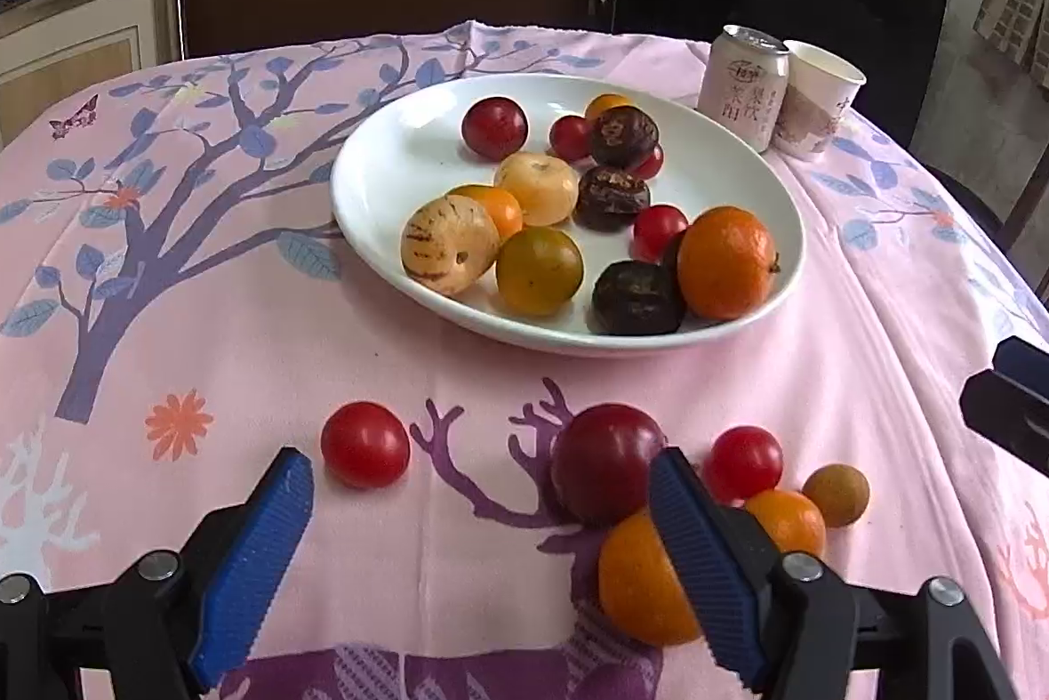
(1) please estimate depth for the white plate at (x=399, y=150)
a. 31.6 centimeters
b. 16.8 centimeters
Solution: a
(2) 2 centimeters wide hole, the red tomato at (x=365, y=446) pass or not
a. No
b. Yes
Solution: a
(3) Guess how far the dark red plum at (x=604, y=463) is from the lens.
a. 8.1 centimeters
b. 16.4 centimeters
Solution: b
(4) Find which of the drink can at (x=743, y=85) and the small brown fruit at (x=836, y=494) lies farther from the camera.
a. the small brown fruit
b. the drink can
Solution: b
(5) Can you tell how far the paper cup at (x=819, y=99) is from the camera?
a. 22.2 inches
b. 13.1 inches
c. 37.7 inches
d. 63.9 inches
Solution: b
